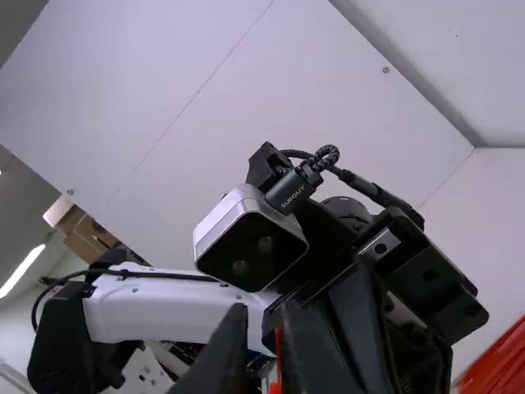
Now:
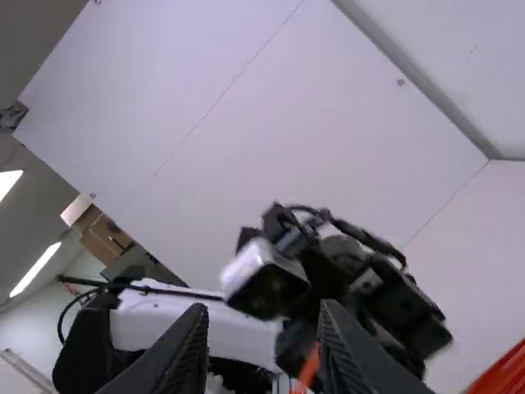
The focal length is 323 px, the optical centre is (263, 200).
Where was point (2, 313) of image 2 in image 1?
out of view
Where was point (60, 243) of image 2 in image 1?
[44, 245]
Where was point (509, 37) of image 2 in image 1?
[494, 19]
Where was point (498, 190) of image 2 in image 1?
[484, 176]
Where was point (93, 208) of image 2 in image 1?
[75, 208]
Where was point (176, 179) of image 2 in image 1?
[158, 173]
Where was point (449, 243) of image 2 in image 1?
[437, 231]
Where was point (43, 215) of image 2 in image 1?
[25, 216]
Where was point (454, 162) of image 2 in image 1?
[441, 151]
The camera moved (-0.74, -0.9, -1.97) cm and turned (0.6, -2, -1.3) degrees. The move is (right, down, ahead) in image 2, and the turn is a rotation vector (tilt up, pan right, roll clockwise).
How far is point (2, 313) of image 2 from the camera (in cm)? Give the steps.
Same point in image 1: out of view, so can't triangulate
Depth by eye ~ 398.8 cm
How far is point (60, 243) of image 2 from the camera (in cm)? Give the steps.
Same point in image 1: (44, 245)
Lens distortion: small
Corrected for the turn = (44, 245) rotated by (-0.6, 2, 1.3) degrees = (59, 243)
Disparity in x = 59 - 60 = -1 px, too small to triangulate
Depth by eye ~ 412.2 cm
